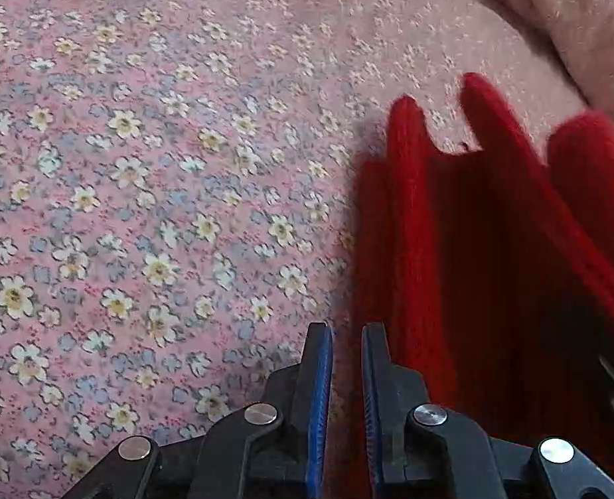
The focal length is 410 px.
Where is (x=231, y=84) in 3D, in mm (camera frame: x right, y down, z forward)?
(-32, -66, 155)

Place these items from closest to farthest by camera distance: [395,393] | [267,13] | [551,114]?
[395,393] → [267,13] → [551,114]

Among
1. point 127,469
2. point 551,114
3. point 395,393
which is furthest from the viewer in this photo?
point 551,114

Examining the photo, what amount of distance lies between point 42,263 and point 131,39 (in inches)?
3.53

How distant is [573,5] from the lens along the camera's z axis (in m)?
0.281

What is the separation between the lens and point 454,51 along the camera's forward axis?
0.261m

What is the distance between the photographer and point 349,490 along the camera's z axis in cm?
13.5

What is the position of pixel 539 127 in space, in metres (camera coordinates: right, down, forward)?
(0.211, -0.111, 0.318)

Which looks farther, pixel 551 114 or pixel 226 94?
pixel 551 114

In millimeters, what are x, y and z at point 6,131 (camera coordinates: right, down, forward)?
(-98, -36, 101)

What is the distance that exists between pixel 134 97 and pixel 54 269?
6.6 centimetres

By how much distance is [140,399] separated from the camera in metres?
0.111

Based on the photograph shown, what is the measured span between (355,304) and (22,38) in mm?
167

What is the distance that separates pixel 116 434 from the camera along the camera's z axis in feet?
0.342

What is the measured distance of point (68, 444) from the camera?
9.6 cm

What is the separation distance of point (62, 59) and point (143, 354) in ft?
0.346

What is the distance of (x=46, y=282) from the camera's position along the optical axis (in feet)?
0.340

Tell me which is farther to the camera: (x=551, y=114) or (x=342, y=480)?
(x=551, y=114)

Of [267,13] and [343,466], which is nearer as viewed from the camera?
[343,466]

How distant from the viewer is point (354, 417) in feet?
0.482

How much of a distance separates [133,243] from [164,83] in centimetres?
6.2

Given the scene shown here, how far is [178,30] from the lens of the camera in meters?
0.145

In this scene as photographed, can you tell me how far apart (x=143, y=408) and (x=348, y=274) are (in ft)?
0.308
